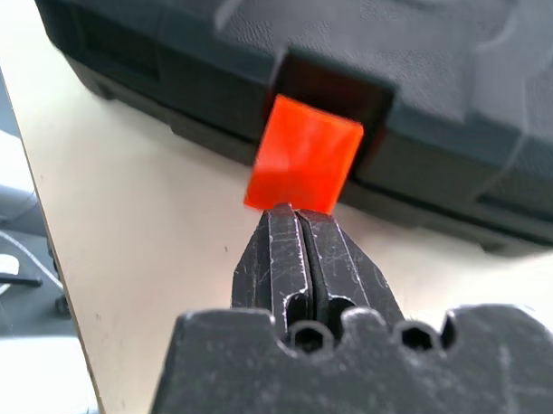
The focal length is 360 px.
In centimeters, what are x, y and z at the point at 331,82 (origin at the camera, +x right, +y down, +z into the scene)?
(1.7, -3.7, 10.8)

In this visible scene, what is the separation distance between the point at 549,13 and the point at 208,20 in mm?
121

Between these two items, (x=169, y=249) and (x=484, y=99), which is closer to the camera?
(x=484, y=99)

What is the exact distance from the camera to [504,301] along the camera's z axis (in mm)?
154

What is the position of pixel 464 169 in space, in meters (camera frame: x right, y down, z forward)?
(0.058, -0.012, 0.111)

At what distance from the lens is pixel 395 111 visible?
10.4cm

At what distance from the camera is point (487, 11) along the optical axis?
125mm

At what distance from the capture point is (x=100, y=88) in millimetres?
155

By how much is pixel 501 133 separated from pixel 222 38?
0.088 meters

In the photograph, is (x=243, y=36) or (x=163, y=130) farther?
(x=163, y=130)

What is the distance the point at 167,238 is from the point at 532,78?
0.142m

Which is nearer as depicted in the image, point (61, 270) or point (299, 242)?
point (299, 242)

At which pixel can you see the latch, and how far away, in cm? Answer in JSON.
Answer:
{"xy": [305, 155], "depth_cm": 10.1}

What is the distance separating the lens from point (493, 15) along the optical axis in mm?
125

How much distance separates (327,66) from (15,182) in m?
0.398

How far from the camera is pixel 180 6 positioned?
0.363ft

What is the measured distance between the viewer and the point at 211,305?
139mm

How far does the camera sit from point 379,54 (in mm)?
109
